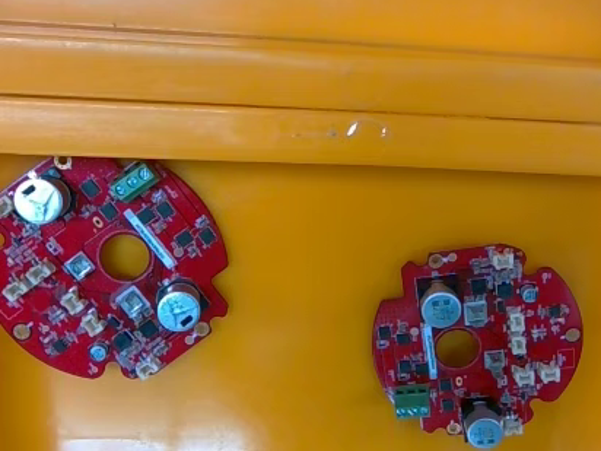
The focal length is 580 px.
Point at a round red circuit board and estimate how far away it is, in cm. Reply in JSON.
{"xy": [524, 337], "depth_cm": 24.6}
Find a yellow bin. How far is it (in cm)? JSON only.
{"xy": [343, 56], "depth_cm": 15.6}
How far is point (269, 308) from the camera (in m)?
0.25
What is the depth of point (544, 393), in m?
0.26
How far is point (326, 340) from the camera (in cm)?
25.4
